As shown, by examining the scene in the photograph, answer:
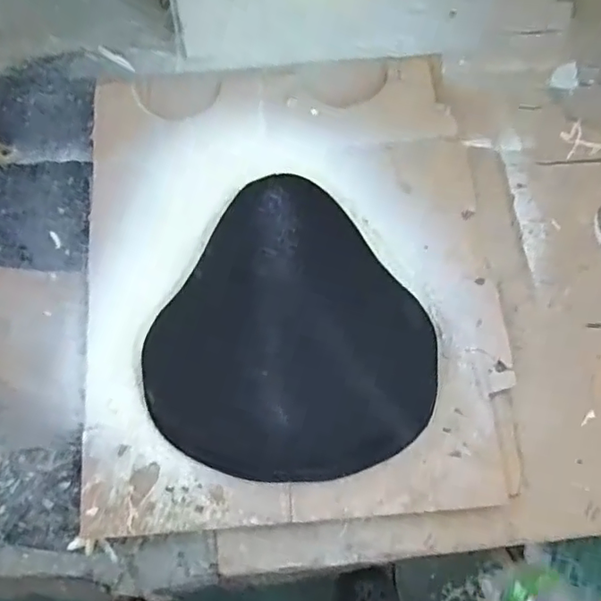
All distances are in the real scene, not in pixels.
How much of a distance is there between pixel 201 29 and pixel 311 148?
24.3cm

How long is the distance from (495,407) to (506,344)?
79mm

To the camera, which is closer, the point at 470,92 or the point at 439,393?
the point at 439,393

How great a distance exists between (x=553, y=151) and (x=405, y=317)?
0.375 m

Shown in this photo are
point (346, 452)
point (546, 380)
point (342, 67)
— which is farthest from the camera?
point (342, 67)

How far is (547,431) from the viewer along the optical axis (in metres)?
0.667

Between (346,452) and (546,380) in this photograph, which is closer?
(346,452)

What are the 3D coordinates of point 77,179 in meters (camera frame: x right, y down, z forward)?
(-0.311, -0.169, 0.771)

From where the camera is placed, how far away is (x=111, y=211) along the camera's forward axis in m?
0.735

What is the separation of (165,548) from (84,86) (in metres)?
0.658

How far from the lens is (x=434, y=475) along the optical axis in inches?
24.40

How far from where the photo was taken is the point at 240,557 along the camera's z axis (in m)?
0.619

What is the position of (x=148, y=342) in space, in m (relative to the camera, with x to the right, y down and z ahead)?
(-0.180, 0.049, 0.657)

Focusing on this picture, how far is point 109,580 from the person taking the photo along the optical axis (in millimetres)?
631

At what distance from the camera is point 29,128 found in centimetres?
79.7

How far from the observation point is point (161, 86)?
2.661ft

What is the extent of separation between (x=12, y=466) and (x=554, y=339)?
2.212 ft

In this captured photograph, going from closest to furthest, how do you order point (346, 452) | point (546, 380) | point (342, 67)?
point (346, 452)
point (546, 380)
point (342, 67)

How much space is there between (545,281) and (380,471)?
335 mm

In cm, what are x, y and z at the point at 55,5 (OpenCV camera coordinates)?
(-39.3, -47.2, 88.4)

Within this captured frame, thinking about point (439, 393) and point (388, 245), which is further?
point (388, 245)

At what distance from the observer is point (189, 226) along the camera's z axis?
2.395 feet

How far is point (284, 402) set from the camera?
62.9cm
